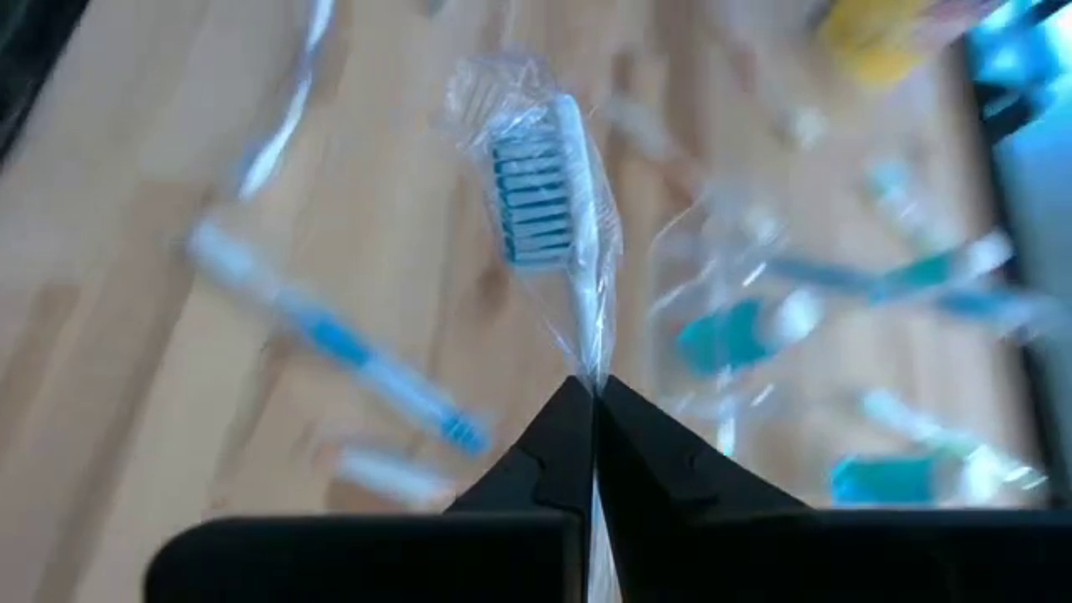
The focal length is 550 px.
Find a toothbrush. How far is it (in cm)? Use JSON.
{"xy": [221, 253], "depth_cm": 27.1}
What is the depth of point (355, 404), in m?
0.285
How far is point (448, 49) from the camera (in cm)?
37.2
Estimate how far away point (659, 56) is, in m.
0.442
